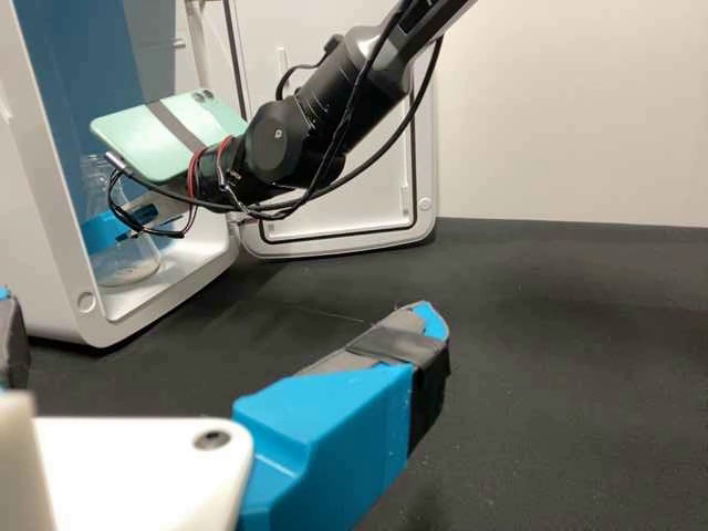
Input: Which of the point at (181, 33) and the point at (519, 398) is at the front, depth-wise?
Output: the point at (519, 398)
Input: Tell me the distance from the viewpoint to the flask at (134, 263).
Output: about 56.6 centimetres
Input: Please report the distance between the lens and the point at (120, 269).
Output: about 55.7 centimetres
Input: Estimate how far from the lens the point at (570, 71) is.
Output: about 66.8 centimetres
